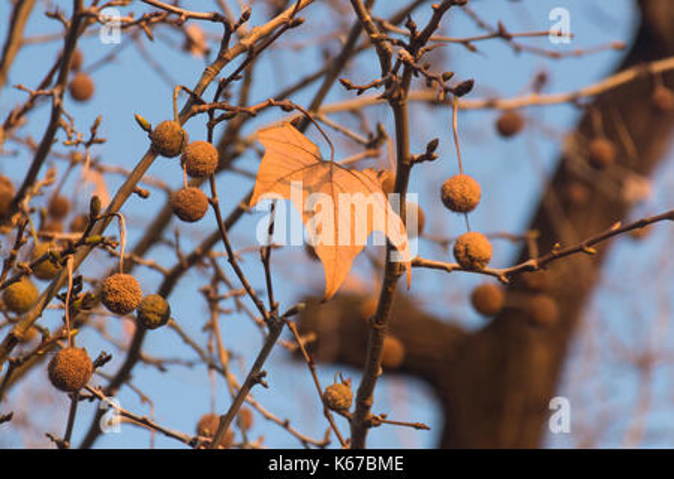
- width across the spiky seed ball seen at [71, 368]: 2.6 cm
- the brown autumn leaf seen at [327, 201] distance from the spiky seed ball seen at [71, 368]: 17.6 cm
